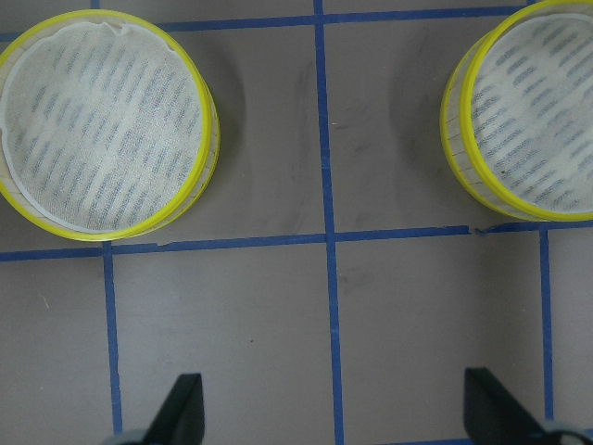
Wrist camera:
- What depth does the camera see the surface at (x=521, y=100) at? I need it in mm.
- 448 millimeters.
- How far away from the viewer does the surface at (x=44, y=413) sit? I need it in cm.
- 46.9 centimeters.
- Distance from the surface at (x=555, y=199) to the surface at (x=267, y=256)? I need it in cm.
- 31.2 centimeters.
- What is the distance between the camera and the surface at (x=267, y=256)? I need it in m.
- 0.469 meters.
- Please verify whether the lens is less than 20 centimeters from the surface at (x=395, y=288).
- No.
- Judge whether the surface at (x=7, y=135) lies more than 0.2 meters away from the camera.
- Yes.
